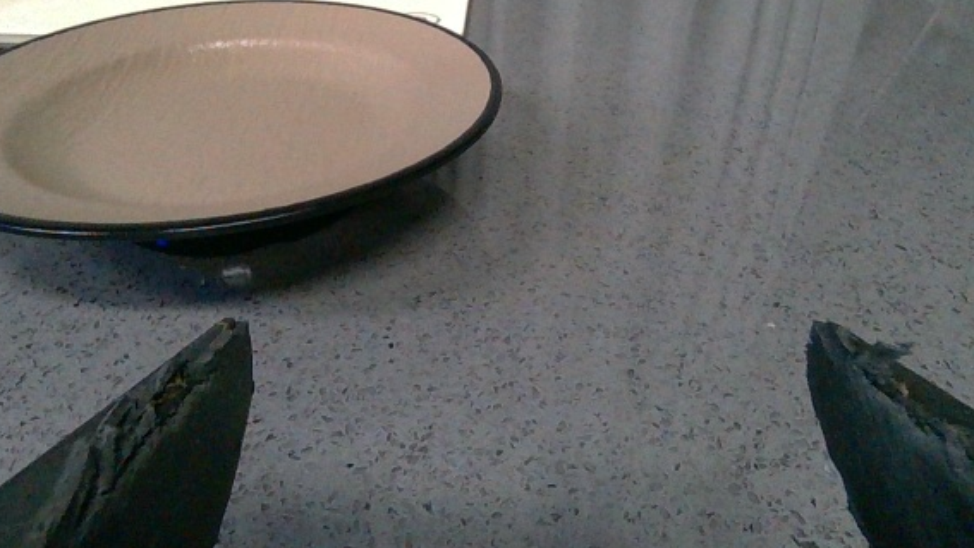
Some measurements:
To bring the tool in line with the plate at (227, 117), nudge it left.
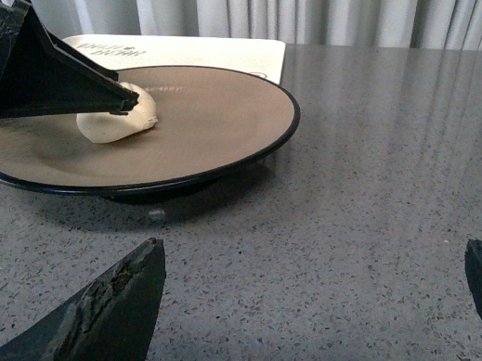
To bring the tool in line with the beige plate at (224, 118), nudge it left.
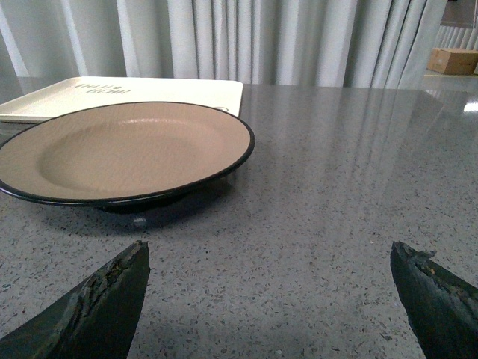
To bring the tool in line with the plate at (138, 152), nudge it left.
